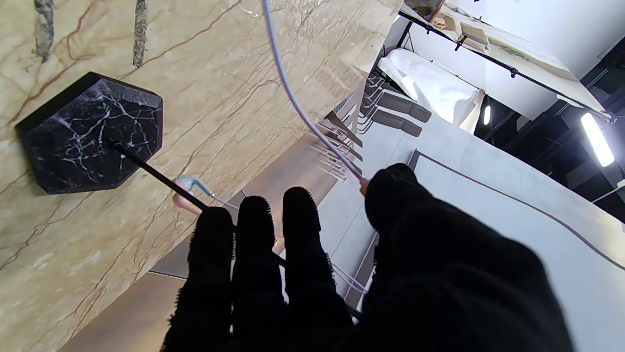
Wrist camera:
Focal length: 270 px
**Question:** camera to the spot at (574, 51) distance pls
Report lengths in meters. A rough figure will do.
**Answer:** 2.87 m

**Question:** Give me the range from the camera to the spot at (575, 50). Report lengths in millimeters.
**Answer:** 2872 mm

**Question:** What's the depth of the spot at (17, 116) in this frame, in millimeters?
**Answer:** 148 mm

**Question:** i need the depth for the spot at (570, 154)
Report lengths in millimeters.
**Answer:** 3281 mm

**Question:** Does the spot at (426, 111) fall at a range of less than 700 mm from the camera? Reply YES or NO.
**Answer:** NO

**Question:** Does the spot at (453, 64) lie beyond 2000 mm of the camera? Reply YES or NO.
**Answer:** YES

